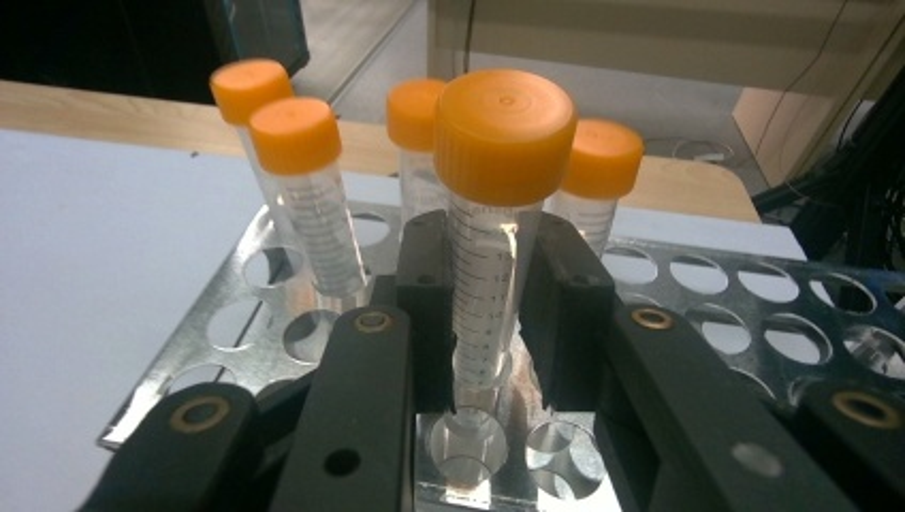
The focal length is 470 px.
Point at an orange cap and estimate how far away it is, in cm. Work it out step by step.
Pixel: (293, 126)
Opposite edges: (257, 147), (337, 123)
Size in the image = √((337 − 257)² + (147 − 123)²) = 84 px
Real size ≈ 1.9 cm
Distance = focal length × real size / size in the image = 470 × 1.9 / 84 = 10.6 cm
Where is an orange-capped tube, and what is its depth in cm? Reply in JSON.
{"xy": [607, 146], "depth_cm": 10.5}
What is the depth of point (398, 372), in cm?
6.2
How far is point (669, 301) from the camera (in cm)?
14.7
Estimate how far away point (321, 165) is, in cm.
11.2
